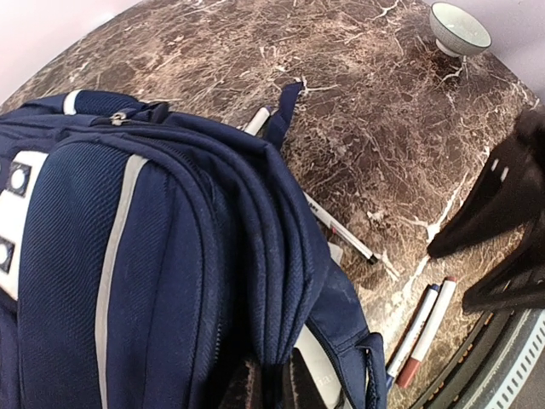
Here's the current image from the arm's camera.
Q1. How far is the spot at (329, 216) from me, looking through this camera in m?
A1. about 0.275 meters

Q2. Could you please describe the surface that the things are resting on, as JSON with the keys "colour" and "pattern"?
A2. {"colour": "brown", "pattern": "marbled with pale veins"}

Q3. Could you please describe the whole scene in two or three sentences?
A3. A navy blue backpack with light grey trim fills the left side of the view, resting on a brown marbled surface. Several white-bodied markers lie beside and partly behind it, and a small pale bowl sits near the top right. Dark gripper fingers reach in from the right edge.

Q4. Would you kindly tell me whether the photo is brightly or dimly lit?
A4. Fairly brightly lit

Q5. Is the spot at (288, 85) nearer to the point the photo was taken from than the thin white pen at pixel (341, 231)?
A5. nope

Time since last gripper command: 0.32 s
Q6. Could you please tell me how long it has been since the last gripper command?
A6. 0.32 s

